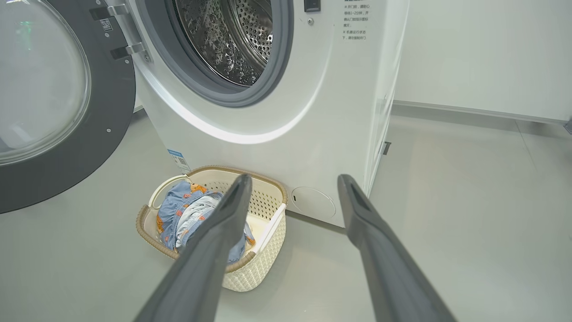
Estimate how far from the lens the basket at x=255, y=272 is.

40.7 centimetres

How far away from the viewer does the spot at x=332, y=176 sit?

42.6 centimetres

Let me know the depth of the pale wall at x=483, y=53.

66.0 centimetres

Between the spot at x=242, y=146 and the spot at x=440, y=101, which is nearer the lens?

the spot at x=242, y=146

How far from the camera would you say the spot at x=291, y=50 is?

33.1 centimetres

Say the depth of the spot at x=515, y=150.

69.4 centimetres

